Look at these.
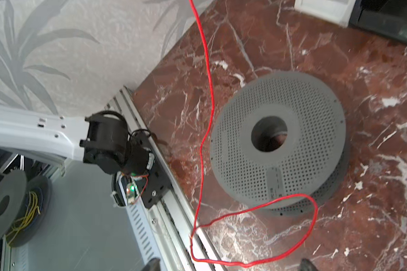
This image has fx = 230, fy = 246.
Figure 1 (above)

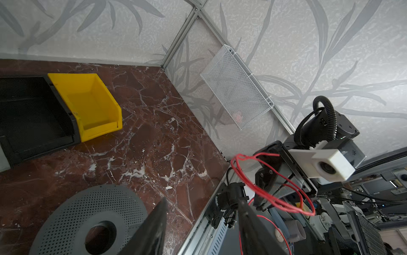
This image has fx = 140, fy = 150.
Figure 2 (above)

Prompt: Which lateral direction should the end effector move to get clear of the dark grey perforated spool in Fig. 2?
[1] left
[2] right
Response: [2] right

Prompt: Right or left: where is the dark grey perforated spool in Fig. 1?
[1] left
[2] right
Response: [2] right

